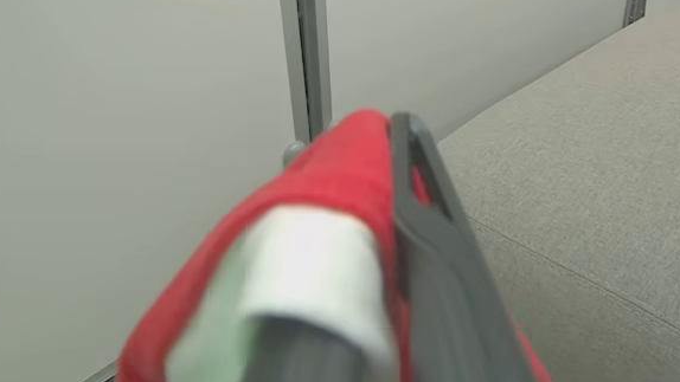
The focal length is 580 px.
### How much distance lies between the spot at pixel column 544, row 156 and the spot at pixel column 40, row 235, point to point? Answer in centimetres.
51.3 cm

### How much distance lies between the spot at pixel column 108, row 311 and the spot at pixel column 463, row 41, point to point? Answer in centimetres.
69.0 cm

### How much distance lies between the spot at pixel column 533, row 76 and the spot at pixel column 409, row 43, point to point? Answer in centimetres.
46.7 cm

### Tell me the distance from the viewpoint to the spot at pixel column 544, row 156. Answer in centimetres.
54.1 cm

### Compare the spot at pixel column 533, row 76 with the spot at pixel column 659, row 373: which one is closer to the camera?
The spot at pixel column 659, row 373

### which is nearer, the spot at pixel column 108, row 311 or the spot at pixel column 40, row 235
The spot at pixel column 40, row 235

### Depth reading at the spot at pixel column 409, row 43? Answer in centimetres.
90.1 cm

### Give me the depth of the spot at pixel column 463, row 41. Answer in centimetres.
99.9 cm

